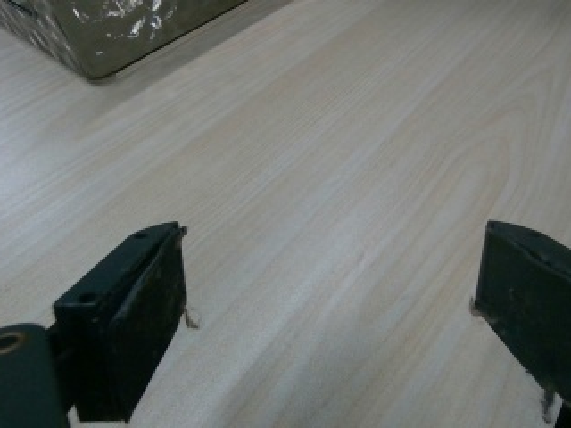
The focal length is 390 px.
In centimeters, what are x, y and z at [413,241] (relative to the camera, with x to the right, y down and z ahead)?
(5.3, 1.1, 15.8)

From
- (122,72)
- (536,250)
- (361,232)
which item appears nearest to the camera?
(536,250)

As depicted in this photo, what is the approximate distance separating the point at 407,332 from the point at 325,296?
32mm

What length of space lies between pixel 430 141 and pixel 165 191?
134 millimetres

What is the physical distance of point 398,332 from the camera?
0.441ft

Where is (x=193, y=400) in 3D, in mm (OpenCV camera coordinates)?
(-29, 59, 123)

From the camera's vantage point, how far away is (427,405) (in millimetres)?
119

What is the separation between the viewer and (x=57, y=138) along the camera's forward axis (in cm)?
20.7

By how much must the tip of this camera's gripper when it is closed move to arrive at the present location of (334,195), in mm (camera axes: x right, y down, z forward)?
(8, -15, 63)

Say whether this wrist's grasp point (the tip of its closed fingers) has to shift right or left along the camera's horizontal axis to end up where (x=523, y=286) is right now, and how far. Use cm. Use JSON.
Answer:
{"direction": "right", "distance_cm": 3.5}

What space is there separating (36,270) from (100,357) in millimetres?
113

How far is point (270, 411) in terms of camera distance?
12.1 centimetres

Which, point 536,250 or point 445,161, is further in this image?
point 445,161

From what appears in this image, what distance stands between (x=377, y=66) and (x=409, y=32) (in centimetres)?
5.1

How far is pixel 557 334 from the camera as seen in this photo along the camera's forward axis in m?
0.07

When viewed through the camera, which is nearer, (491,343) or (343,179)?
(491,343)

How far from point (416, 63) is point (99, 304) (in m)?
0.24

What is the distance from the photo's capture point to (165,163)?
0.631ft

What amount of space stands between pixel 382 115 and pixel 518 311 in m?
0.15

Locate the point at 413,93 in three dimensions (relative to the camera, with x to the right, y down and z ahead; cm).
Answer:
(7.4, -7.0, 22.2)

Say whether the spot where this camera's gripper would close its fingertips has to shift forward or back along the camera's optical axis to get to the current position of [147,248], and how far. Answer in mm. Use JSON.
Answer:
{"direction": "back", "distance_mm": 29}

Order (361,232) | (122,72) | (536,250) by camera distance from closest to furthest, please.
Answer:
1. (536,250)
2. (361,232)
3. (122,72)

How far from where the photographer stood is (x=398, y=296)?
14.3 cm

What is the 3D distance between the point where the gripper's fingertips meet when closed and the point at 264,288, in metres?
0.05

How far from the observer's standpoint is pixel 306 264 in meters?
0.15

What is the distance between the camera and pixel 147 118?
0.705 ft

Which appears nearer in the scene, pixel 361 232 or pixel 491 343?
pixel 491 343
